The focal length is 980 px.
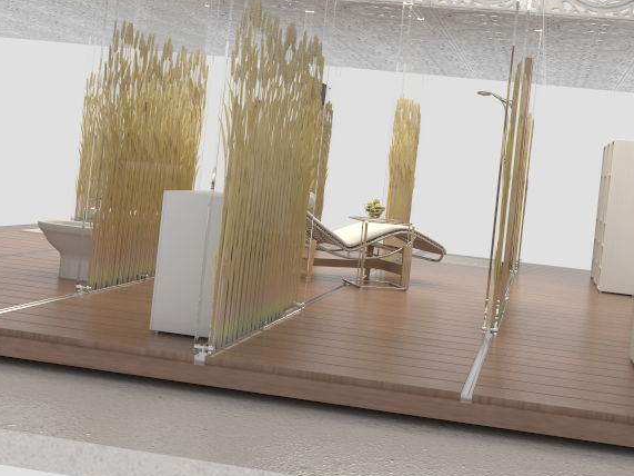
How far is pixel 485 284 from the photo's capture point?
9090 millimetres

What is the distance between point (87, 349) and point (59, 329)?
32 centimetres

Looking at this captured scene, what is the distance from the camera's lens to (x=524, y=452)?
13.6ft

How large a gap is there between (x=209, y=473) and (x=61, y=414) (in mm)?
795

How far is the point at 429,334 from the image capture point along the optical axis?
5930mm

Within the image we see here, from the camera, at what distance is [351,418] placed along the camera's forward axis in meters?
4.45

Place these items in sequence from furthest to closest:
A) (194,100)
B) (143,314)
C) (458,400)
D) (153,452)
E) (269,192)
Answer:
(194,100)
(143,314)
(269,192)
(458,400)
(153,452)

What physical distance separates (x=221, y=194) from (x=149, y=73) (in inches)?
87.2

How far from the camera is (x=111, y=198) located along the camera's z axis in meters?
6.38

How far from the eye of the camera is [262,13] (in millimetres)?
4821

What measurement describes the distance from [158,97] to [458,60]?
9.19 m

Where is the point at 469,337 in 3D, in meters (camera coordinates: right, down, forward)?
(0.92, 0.60, 5.95)

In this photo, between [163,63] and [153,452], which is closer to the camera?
[153,452]

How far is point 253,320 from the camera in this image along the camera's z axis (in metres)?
5.34

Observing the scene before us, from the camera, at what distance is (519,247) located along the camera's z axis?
406 inches

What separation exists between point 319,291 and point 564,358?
2330 millimetres

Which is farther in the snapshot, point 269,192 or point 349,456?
point 269,192

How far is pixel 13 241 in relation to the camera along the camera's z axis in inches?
345

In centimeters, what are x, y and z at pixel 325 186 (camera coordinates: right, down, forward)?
(11, -65, 1236)

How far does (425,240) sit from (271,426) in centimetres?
439

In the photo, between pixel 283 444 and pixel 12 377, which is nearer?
pixel 283 444

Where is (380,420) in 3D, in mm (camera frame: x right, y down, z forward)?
(285, 813, 4456)

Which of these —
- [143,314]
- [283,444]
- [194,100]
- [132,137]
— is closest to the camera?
[283,444]
